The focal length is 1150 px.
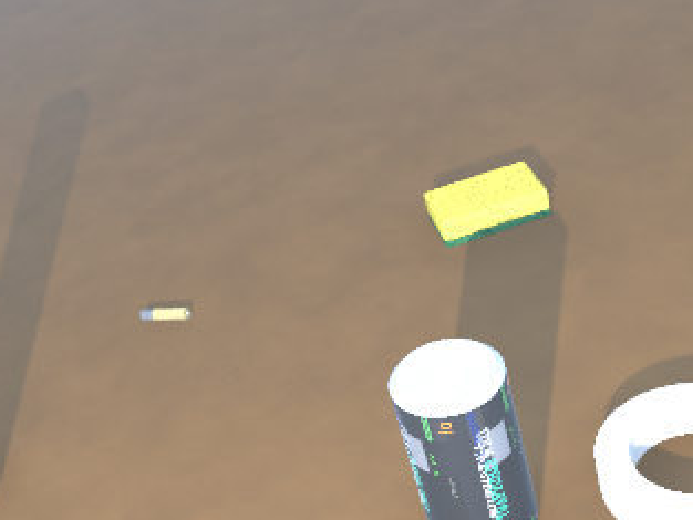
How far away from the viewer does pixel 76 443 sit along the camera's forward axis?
880 millimetres

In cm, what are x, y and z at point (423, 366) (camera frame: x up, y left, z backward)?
(-6.0, -4.4, -65.9)

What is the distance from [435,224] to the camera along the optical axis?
100.9 cm

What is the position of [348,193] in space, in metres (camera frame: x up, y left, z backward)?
(0.064, -0.002, -1.104)

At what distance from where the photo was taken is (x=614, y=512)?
694 millimetres

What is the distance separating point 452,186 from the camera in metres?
1.014

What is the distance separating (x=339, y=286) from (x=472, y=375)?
34.2 centimetres

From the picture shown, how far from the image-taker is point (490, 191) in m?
0.992

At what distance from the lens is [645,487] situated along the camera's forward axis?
67.7cm

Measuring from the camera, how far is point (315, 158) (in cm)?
118.4

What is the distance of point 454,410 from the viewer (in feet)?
2.053
